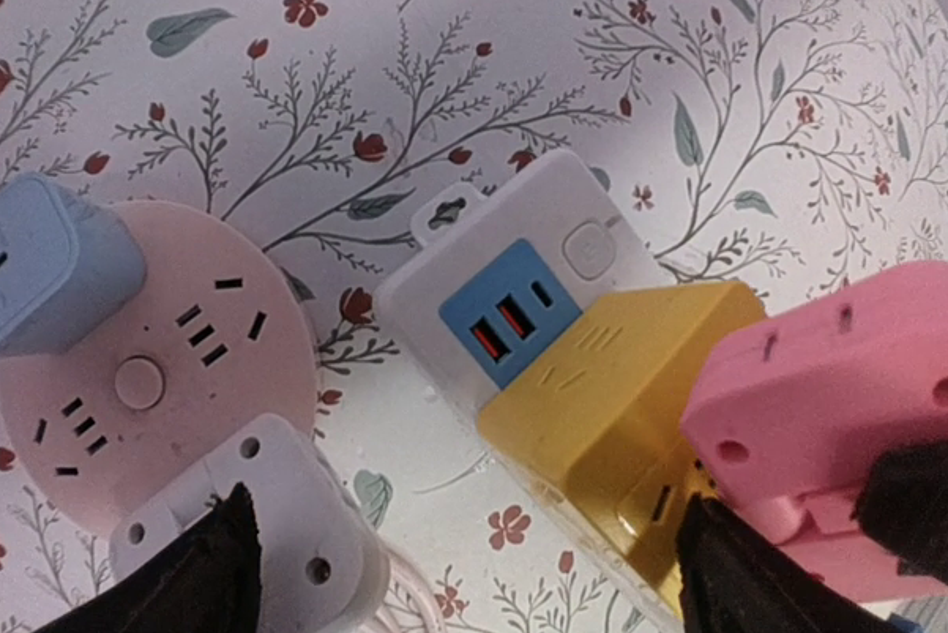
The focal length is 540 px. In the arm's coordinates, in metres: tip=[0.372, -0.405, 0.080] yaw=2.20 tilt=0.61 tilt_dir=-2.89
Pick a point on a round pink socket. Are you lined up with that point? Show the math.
Round pink socket: at (207, 351)
Where the gripper would land if it went straight down: (410, 447)
Offset right in the image ≈ -0.059 m
Offset up in the image ≈ 0.033 m
Image right, in the arm's axes = (cos(yaw), sin(yaw)) = (cos(2.20), sin(2.20)) = (-0.589, 0.808)
Image up, in the arm's axes = (-sin(yaw), cos(yaw)) = (-0.808, -0.589)
Move = offset right * image right + offset up * image up = -0.059 * (-0.589, 0.808) + 0.033 * (-0.808, -0.589) = (0.008, -0.067) m
Target = tip + move = (0.372, -0.405) + (0.008, -0.067) = (0.380, -0.472) m
Distance to move = sqrt(0.008^2 + (-0.067)^2) = 0.067 m
Lined up (within 0.02 m)? 0.067 >= 0.02, so no
